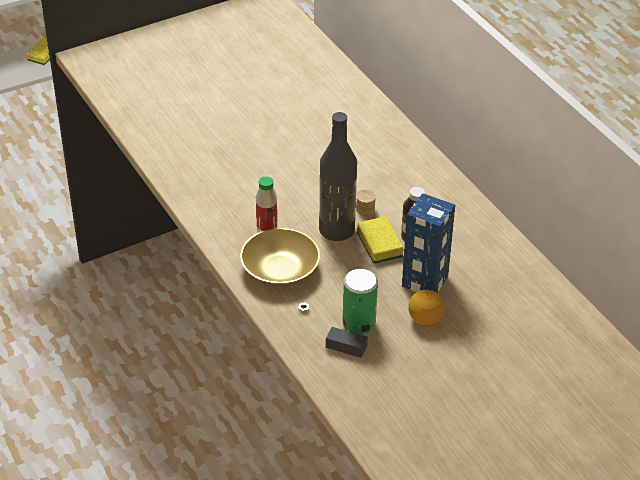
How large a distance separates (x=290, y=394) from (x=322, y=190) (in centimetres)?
85.4

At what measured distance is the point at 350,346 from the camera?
2730mm

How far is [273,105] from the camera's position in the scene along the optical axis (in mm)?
3316

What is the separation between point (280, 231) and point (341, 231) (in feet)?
0.418

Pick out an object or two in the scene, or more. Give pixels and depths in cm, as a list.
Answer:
- bowl (280, 256): 294.0 cm
- bottle (266, 205): 292.9 cm

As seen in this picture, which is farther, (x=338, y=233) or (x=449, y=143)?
(x=449, y=143)

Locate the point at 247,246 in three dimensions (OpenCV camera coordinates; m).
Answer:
(-0.149, 0.013, 2.920)

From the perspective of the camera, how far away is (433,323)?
2786 mm

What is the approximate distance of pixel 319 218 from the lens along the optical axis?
2.980 m

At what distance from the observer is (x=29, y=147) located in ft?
14.125

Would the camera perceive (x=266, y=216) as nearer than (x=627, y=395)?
No

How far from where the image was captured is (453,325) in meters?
2.807

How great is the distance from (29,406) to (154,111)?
0.838m

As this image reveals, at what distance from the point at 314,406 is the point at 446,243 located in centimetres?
42.6

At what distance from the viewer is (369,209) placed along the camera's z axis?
3029 millimetres

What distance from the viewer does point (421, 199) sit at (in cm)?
278.0

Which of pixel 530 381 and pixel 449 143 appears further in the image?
pixel 449 143

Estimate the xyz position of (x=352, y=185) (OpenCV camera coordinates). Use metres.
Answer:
(0.066, -0.111, 2.893)
